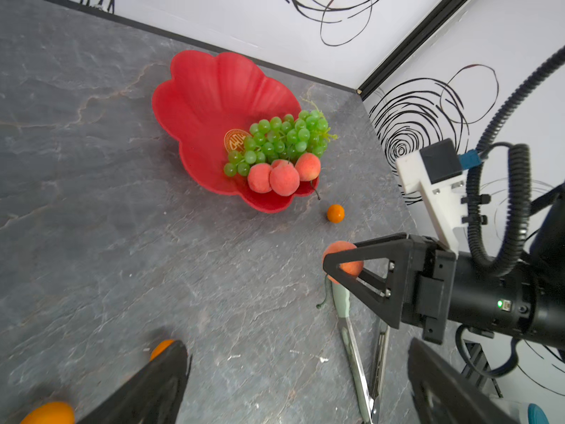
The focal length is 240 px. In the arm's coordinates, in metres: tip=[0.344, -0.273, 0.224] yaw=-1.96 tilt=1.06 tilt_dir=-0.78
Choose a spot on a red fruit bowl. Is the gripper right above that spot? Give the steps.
Red fruit bowl: at (219, 94)
Spot straight below the gripper: (183, 348)
Offset right in the picture ≈ -0.016 m, ignoring height (the point only appears right of the landing spot because of the viewpoint)
Offset up in the picture ≈ 0.338 m
Picture right, in the arm's axes = (cos(yaw), sin(yaw)) = (cos(-1.96), sin(-1.96)) = (-0.379, -0.925)
Picture up, in the arm's axes = (-sin(yaw), cos(yaw)) = (0.925, -0.379)
Move = offset right * picture right + offset up * picture up = -0.016 * (-0.379, -0.925) + 0.338 * (0.925, -0.379) = (0.319, -0.113) m
Goal = tip + move = (0.344, -0.273) + (0.319, -0.113) = (0.663, -0.386) m
Distance to move = sqrt(0.319^2 + (-0.113)^2) = 0.338 m
Lined up (within 0.02 m)? 0.338 >= 0.02, so no
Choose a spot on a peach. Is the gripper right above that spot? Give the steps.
Peach: at (285, 181)
Spot straight below the gripper: (183, 348)
Offset right in the picture ≈ 0.083 m
Offset up in the picture ≈ 0.193 m
Picture right, in the arm's axes = (cos(yaw), sin(yaw)) = (cos(-1.96), sin(-1.96)) = (-0.379, -0.925)
Picture up, in the arm's axes = (-sin(yaw), cos(yaw)) = (0.925, -0.379)
Move = offset right * picture right + offset up * picture up = 0.083 * (-0.379, -0.925) + 0.193 * (0.925, -0.379) = (0.147, -0.150) m
Goal = tip + move = (0.344, -0.273) + (0.147, -0.150) = (0.491, -0.423) m
Distance to move = sqrt(0.147^2 + (-0.150)^2) = 0.210 m
Lined up (within 0.02 m)? 0.210 >= 0.02, so no
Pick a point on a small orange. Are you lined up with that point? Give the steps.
Small orange: at (334, 214)
Spot straight below the gripper: (183, 348)
Offset right in the picture ≈ 0.212 m
Offset up in the picture ≈ 0.198 m
Picture right, in the arm's axes = (cos(yaw), sin(yaw)) = (cos(-1.96), sin(-1.96)) = (-0.379, -0.925)
Picture up, in the arm's axes = (-sin(yaw), cos(yaw)) = (0.925, -0.379)
Move = offset right * picture right + offset up * picture up = 0.212 * (-0.379, -0.925) + 0.198 * (0.925, -0.379) = (0.103, -0.271) m
Goal = tip + move = (0.344, -0.273) + (0.103, -0.271) = (0.447, -0.544) m
Distance to move = sqrt(0.103^2 + (-0.271)^2) = 0.290 m
Lined up (within 0.02 m)? 0.290 >= 0.02, so no
